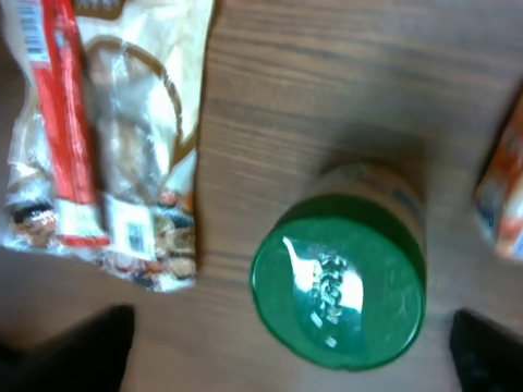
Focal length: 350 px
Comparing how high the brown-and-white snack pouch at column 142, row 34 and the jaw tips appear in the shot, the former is higher.
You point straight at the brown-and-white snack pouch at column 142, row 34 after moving 3.2 inches left and 2.8 inches up.
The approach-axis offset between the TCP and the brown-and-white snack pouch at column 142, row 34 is 5.2 inches.
